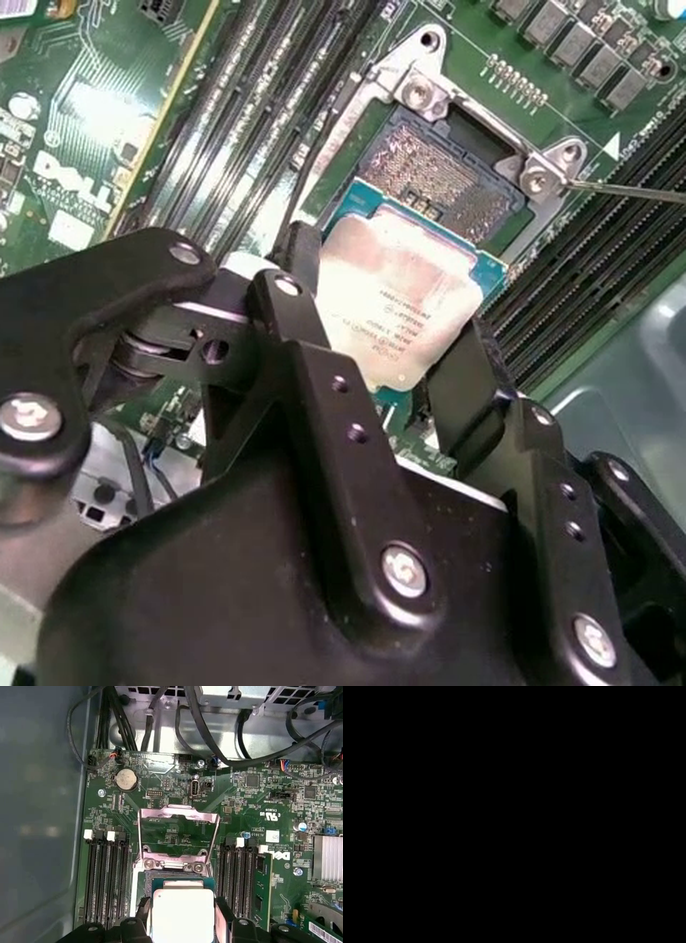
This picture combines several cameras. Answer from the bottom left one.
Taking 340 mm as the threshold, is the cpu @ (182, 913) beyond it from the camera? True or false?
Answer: False
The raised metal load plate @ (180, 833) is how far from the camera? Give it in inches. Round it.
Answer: 8 in
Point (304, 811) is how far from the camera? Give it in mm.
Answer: 208 mm
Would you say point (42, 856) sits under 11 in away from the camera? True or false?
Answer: True
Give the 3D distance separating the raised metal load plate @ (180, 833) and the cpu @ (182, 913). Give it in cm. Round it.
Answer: 8 cm
